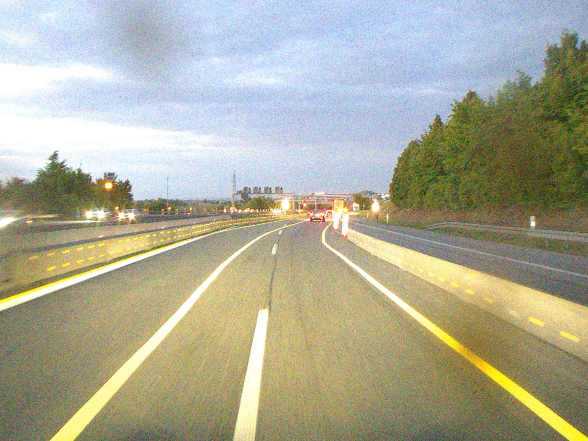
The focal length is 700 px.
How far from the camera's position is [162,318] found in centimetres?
957

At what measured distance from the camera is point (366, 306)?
10944 mm

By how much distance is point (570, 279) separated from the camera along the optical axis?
1589cm

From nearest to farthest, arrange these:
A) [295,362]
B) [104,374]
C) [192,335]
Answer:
1. [104,374]
2. [295,362]
3. [192,335]

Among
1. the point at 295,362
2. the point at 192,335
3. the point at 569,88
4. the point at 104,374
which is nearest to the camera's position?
the point at 104,374

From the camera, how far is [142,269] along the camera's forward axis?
55.6 ft

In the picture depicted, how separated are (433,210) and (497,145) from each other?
69.9 feet

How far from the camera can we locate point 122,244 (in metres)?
20.4

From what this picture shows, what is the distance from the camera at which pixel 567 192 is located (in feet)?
125

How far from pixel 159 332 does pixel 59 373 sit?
2.12 meters

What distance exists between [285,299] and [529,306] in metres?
4.15

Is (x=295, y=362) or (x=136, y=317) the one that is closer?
(x=295, y=362)

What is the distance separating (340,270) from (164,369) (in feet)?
36.6

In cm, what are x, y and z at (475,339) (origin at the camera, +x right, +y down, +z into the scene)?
(218, 135, 840)

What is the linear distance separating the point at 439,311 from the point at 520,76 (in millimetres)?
54779

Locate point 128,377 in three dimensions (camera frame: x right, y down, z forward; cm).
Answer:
(-150, 136, 635)

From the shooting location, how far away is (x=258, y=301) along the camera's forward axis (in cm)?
1139

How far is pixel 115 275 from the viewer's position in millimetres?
15180

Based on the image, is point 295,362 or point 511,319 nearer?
point 295,362

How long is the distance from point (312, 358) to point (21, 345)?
125 inches

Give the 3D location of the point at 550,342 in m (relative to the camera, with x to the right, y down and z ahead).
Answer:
(3.01, 1.36, 8.23)

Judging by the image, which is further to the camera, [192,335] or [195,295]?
[195,295]

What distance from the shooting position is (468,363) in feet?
23.2
